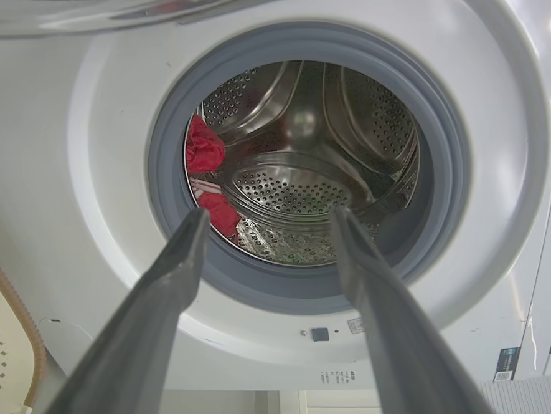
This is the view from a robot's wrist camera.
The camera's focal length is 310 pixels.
From this vantage point, how far off is the surface at (230,148)? No need to be exact. Answer: 732 mm
What's the camera's distance to the surface at (546,331)? No need to be exact. Answer: 369 mm
Say the depth of the surface at (427,107). No need to be exact. Answer: 281 mm
Estimate the distance between the camera and the surface at (293,43). No need to be exact. Answer: 272 mm
What is the distance between the surface at (381,333) and the surface at (174,262), measured point to point? No need to be exact. Answer: 56 mm
How much deeper does the surface at (512,184) sit in the image than the surface at (174,262)? No need to be exact. Answer: 217 mm
From the camera, how far is the surface at (381,333)? No need to be exact. Answer: 67 mm
How far are the surface at (427,107) and the surface at (546,331) from each other? No need to be exact. Answer: 323 mm
